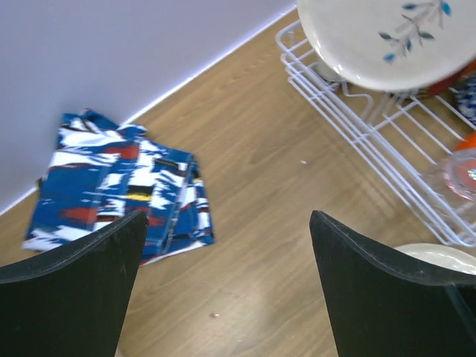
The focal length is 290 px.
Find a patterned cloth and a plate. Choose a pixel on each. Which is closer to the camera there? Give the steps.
Patterned cloth: pixel (108, 172), depth ≈ 48.2 cm
Plate: pixel (385, 44), depth ≈ 31.1 cm
Comparison: 31.1 < 48.2
Closer to the camera: plate
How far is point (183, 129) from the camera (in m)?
0.56
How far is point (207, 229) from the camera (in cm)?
46.5
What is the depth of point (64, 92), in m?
0.48
